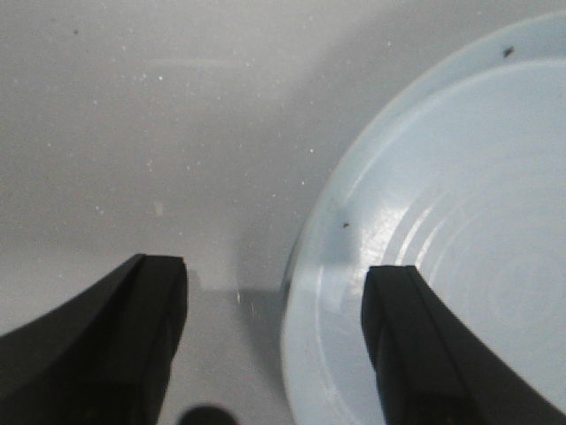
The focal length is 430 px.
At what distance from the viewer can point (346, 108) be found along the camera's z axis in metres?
0.14

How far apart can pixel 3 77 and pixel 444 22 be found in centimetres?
13.2

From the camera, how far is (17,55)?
0.12m

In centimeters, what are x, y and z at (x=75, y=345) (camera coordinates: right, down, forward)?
(-3.5, 2.6, 7.3)

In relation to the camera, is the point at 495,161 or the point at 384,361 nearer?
the point at 384,361

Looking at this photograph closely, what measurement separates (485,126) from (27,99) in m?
0.14

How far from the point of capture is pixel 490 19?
0.14 meters

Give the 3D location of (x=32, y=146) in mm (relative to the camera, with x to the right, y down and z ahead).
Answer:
(-73, -14, 128)

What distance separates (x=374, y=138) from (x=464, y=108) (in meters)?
0.03

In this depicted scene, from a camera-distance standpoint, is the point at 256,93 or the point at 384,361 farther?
the point at 256,93

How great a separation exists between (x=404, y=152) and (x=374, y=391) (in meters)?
0.09

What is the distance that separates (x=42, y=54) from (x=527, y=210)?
0.16 m

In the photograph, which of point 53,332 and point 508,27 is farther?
point 508,27

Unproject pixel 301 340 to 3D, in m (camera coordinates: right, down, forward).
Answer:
(0.006, 0.052, 0.155)

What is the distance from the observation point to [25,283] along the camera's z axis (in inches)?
5.36

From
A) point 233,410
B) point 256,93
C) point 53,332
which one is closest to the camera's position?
point 53,332

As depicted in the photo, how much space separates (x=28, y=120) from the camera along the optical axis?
0.414 ft

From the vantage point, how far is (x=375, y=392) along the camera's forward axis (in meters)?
0.16

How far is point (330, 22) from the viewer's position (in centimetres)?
13.2

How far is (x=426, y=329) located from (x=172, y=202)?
0.08 metres

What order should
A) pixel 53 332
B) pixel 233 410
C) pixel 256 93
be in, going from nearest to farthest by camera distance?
pixel 53 332, pixel 256 93, pixel 233 410

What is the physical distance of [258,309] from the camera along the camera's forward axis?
0.491 ft

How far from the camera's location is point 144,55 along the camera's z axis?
127mm
